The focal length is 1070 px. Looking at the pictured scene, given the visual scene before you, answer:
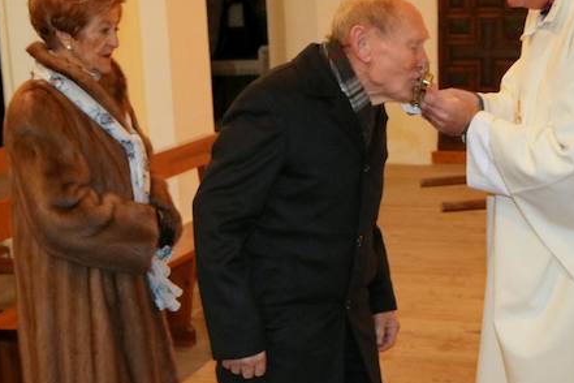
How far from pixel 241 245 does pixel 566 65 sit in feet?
2.73

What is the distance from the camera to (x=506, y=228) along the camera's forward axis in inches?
101

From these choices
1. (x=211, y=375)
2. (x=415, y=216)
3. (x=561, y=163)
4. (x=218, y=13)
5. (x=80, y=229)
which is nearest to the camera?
(x=561, y=163)

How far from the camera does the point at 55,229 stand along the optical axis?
9.19ft

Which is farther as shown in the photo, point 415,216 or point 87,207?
point 415,216

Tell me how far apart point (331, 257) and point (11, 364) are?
2.13m

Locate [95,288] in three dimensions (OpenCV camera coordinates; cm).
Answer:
(-53, 27, 294)

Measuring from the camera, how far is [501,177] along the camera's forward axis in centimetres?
248

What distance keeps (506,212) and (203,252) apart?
74 cm

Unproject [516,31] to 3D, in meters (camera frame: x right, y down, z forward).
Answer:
(2.03, -1.40, 9.64)

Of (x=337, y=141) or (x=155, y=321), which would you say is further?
(x=155, y=321)

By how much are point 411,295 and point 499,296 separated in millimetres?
3197

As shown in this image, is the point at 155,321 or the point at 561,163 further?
the point at 155,321

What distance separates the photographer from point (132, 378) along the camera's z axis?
3036mm

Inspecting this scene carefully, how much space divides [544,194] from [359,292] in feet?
1.65

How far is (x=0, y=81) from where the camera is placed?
743 centimetres

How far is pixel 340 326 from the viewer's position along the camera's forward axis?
2534 millimetres

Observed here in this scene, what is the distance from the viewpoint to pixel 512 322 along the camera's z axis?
8.35 ft

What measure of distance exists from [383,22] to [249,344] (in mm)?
775

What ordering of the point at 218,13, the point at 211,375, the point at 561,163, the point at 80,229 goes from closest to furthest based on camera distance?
the point at 561,163 → the point at 80,229 → the point at 211,375 → the point at 218,13

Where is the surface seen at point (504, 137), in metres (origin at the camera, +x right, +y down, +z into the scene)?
(0.50, -0.12, 2.47)

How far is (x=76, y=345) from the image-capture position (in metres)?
2.94

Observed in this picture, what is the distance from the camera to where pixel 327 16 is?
9533mm
